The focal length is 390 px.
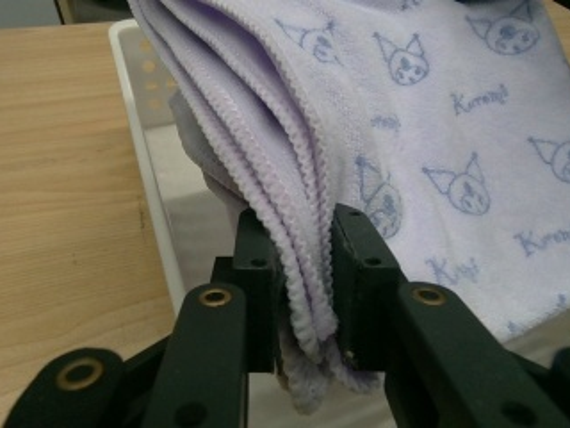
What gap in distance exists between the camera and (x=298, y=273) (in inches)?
3.53

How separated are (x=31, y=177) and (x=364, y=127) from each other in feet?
0.80

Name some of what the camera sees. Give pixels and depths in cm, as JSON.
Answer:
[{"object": "folded hem", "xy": [301, 268], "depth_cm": 9.1}, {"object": "towel", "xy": [487, 134], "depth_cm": 17.5}]

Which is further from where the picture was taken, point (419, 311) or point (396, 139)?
point (396, 139)

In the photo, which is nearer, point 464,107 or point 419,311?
point 419,311

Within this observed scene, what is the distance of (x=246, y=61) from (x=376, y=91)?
0.07m

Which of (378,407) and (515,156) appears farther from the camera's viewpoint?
(378,407)

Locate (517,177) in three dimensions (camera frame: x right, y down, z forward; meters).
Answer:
(0.100, -0.016, 0.173)

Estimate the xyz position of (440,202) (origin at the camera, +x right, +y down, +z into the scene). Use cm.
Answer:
(6.3, -0.5, 16.2)

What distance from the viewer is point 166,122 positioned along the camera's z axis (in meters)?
0.31

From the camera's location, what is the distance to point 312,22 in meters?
0.15

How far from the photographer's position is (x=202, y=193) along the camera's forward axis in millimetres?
274

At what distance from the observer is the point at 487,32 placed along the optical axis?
0.18m

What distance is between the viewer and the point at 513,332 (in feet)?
0.47

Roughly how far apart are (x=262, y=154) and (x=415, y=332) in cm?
5.1

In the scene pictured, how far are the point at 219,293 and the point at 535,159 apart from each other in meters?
0.17

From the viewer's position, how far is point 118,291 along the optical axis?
0.22 m

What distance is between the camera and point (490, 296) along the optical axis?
14.9 cm
